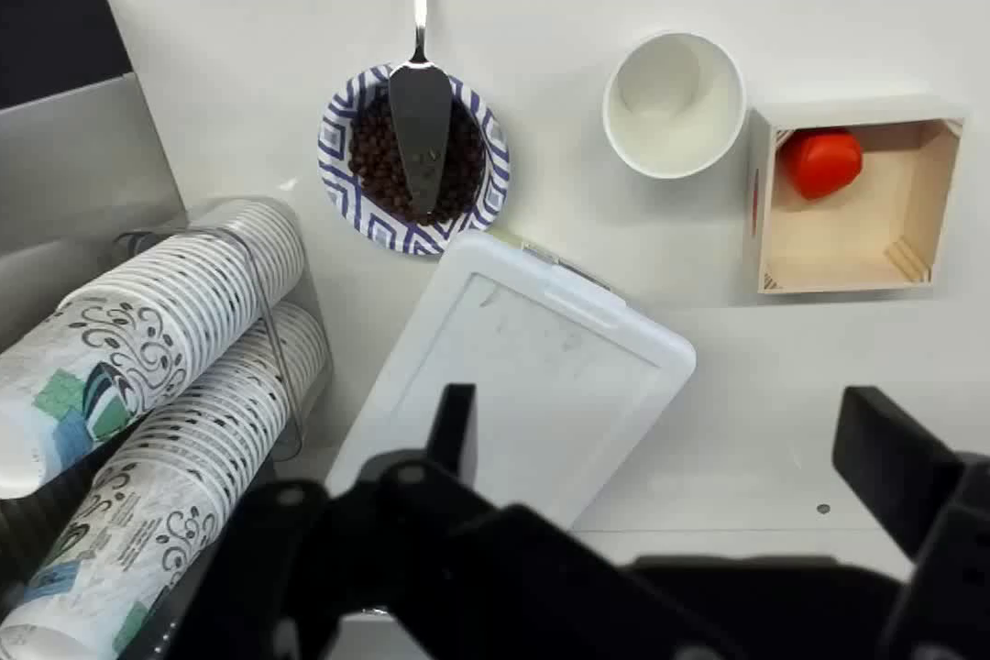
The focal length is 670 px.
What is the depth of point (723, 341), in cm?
61.9
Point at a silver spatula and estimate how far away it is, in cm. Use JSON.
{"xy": [423, 118], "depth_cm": 50.3}
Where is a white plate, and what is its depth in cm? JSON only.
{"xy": [335, 138], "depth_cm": 51.8}
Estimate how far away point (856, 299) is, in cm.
59.1
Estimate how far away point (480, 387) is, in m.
0.503
